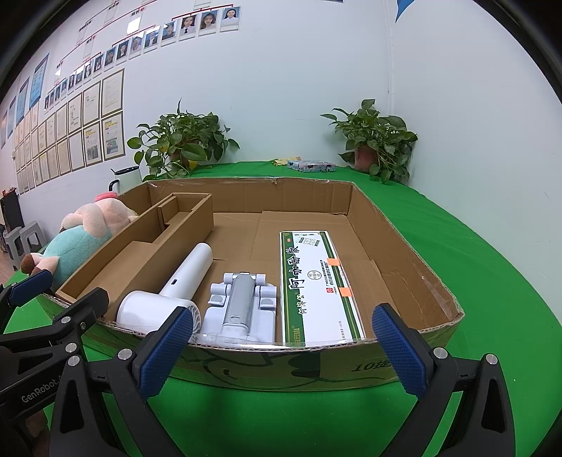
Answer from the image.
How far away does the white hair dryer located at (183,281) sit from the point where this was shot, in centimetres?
19.2 centimetres
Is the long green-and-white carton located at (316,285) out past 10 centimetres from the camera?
yes
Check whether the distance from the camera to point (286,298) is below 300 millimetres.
yes
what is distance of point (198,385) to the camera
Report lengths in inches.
5.4 inches
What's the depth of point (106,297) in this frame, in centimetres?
11.5 centimetres
